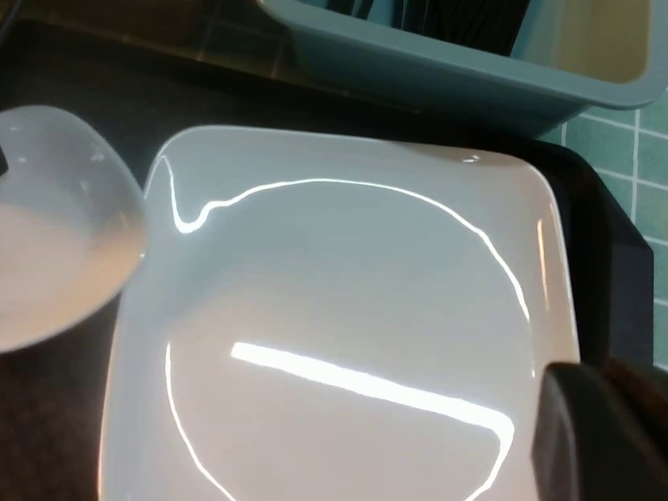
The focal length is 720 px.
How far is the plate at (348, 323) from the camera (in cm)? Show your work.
Physical size ≈ 24.1 cm
Edge pixels: (119, 314), (573, 314)
Apparent size = 573 − 119 = 454 px
Distance = focal length × physical size ÷ apparent size = 720 × 24.1 ÷ 454 = 38.2 cm
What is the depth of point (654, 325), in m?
0.427
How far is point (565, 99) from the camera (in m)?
0.397
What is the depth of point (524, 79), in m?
0.372
